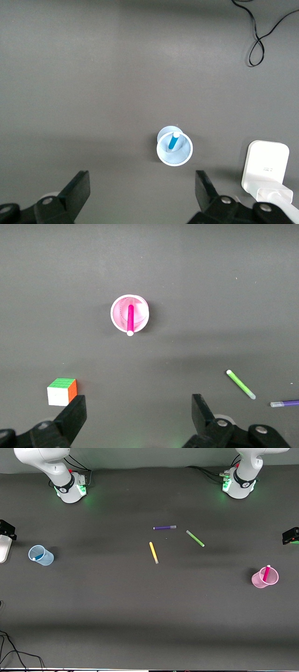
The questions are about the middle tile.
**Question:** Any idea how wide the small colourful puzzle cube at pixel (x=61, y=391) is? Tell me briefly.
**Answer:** Approximately 0.087 meters.

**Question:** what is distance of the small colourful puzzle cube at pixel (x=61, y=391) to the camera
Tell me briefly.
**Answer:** Roughly 0.522 meters from the viewpoint.

